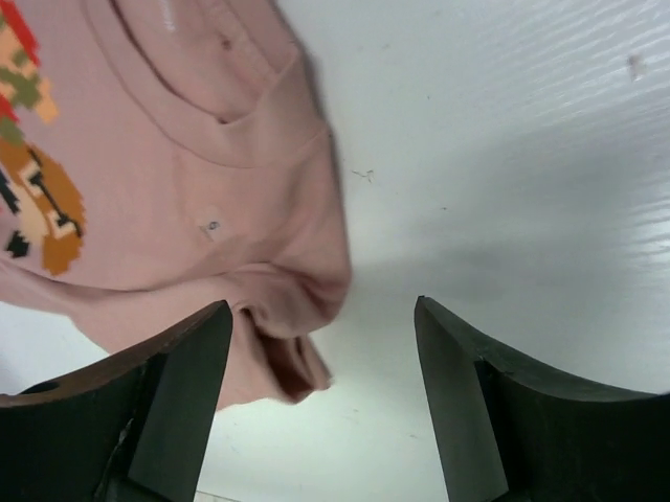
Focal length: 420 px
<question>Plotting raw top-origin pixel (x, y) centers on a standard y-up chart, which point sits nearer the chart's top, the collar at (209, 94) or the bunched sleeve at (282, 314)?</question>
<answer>the bunched sleeve</answer>
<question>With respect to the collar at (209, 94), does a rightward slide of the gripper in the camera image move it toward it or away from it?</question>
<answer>away from it</answer>
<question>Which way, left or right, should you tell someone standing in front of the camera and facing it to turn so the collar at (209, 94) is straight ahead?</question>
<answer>right</answer>
